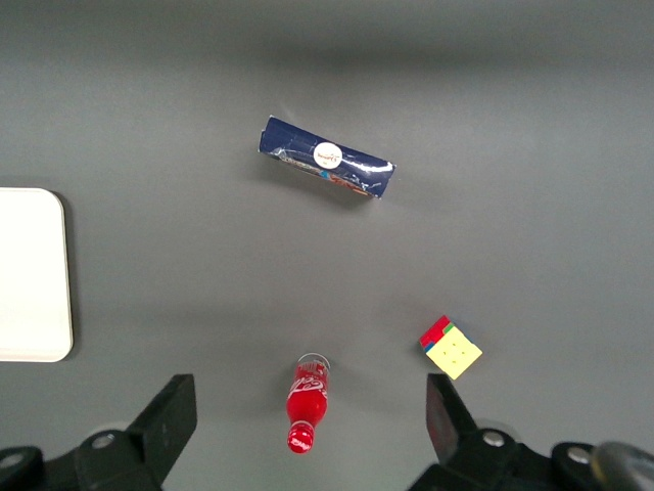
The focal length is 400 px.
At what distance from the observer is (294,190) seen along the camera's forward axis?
1.902ft

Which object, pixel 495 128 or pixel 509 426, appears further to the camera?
pixel 509 426

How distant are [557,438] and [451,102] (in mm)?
548

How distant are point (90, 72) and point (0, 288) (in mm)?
356

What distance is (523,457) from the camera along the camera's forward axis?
0.093 metres

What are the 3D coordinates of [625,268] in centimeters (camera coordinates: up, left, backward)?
(-3.4, -44.4, -58.8)

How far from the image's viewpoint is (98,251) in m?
0.592

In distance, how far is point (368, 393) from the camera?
0.614m

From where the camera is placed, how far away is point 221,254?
59.1 cm

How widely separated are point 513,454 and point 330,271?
506 millimetres

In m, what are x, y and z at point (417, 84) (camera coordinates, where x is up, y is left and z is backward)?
(0.231, -0.123, -0.561)

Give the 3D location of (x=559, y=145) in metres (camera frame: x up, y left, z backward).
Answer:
(0.146, -0.332, -0.569)

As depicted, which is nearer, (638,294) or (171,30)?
(171,30)

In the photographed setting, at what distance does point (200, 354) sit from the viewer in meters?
0.609

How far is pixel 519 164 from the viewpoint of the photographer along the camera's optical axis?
1.877ft

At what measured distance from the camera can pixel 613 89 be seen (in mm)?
559

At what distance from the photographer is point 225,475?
63.2 centimetres

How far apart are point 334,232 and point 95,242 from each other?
0.362 meters

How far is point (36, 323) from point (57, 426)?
0.170 m

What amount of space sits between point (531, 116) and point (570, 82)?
0.233 feet
